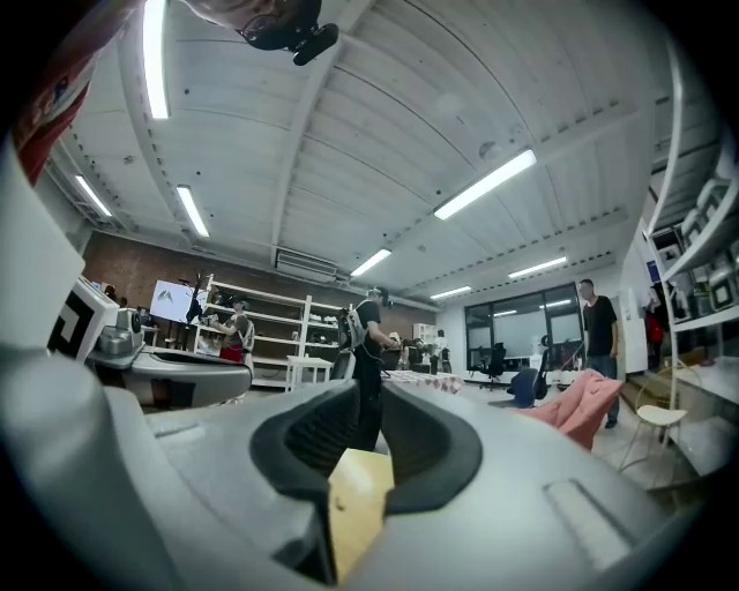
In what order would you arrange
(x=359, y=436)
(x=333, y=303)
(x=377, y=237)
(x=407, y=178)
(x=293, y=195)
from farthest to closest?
(x=333, y=303) > (x=377, y=237) > (x=293, y=195) > (x=407, y=178) > (x=359, y=436)

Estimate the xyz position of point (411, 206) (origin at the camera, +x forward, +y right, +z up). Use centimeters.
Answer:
(215.3, 54.0, 118.7)

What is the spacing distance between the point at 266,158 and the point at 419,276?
3.92m

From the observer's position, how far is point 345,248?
3.29 meters

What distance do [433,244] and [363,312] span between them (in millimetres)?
2099

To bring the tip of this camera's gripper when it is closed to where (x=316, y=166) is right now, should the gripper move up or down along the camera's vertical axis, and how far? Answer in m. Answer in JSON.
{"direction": "up", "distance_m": 1.471}

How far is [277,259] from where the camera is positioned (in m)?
3.12

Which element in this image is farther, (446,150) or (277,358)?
(277,358)

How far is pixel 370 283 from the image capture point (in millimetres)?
5023

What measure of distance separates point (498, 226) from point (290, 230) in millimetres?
3454

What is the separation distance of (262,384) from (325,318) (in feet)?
6.05

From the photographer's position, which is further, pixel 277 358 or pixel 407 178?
pixel 277 358

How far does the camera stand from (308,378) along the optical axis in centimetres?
329.6

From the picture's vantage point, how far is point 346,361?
1.42 m

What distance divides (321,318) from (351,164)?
3.00 metres

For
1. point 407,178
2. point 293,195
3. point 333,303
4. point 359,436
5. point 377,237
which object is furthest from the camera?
point 333,303

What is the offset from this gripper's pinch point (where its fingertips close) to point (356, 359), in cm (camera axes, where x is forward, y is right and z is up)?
(135.5, -12.7, -52.4)

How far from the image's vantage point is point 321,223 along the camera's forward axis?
2582mm

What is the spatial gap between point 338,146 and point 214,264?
3.61m

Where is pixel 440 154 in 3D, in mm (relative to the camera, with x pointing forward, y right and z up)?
(1397, 697, 1415)

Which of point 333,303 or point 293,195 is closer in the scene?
point 293,195

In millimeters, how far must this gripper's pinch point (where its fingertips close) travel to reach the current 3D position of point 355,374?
1453

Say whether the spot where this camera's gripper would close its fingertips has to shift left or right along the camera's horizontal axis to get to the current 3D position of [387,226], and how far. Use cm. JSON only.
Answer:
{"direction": "right", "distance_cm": 25.7}

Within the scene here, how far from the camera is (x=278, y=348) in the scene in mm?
3230

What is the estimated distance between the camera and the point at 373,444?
119.9 cm

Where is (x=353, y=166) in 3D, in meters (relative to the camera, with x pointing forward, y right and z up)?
(1.639, -0.192, 1.394)

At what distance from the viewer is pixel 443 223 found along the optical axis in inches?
94.96
